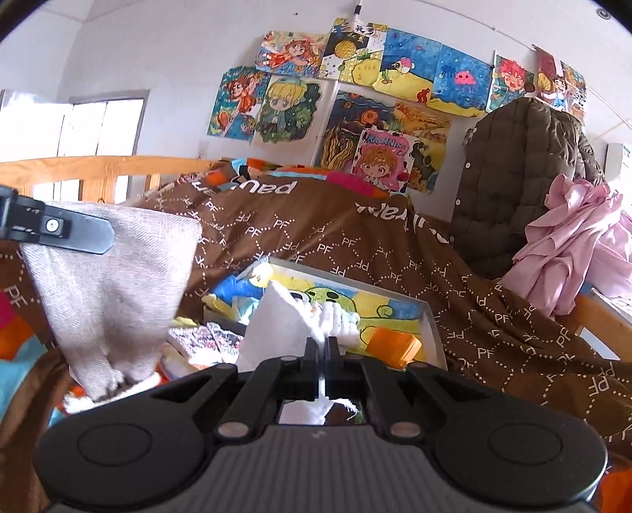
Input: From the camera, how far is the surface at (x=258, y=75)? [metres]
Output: 1.14 m
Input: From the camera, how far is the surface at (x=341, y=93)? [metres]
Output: 1.12 m
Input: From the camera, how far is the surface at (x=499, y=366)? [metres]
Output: 0.39 m
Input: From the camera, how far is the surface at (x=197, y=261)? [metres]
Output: 0.54 m
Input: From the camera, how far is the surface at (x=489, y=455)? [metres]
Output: 0.04 m
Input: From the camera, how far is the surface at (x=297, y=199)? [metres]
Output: 0.80 m
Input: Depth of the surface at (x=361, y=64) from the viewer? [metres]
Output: 1.06 m
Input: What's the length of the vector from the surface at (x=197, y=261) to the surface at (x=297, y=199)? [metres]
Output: 0.37 m
